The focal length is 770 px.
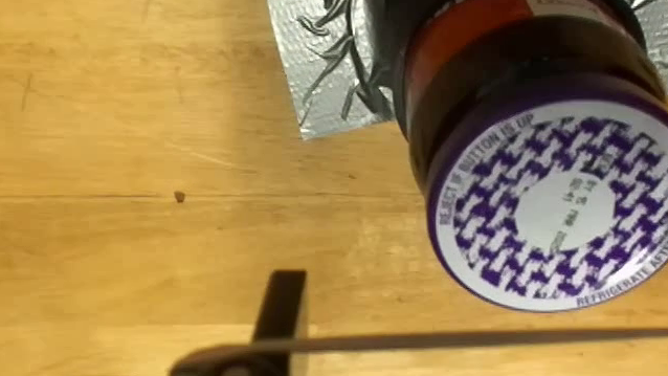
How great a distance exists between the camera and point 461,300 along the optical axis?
15.06 inches

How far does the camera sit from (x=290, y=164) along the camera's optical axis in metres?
0.34

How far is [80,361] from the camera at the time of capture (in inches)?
16.26

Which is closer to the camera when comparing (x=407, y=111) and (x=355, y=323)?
(x=407, y=111)

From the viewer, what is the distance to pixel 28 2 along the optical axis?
0.992 ft

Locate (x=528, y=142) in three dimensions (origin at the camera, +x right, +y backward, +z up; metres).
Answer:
(0.044, -0.172, 0.010)

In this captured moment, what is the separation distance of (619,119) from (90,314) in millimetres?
303

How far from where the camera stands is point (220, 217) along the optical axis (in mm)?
357

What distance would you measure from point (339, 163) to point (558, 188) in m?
0.17

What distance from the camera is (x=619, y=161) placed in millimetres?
175

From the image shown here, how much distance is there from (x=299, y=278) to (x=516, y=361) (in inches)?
11.19

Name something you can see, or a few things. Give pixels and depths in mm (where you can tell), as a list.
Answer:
- stamp (575, 214): 184 mm
- orange-red label (454, 35): 207 mm
- jar (550, 126): 170 mm
- wooden table (9, 72): 319 mm
- rubber band (532, 336)

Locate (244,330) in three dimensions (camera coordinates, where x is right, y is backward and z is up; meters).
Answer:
(-0.046, -0.398, -0.073)

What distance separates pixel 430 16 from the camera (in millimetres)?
226

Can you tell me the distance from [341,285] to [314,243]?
0.095ft

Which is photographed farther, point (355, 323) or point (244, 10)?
point (355, 323)

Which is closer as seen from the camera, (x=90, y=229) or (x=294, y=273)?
(x=294, y=273)

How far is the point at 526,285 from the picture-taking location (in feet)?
0.64
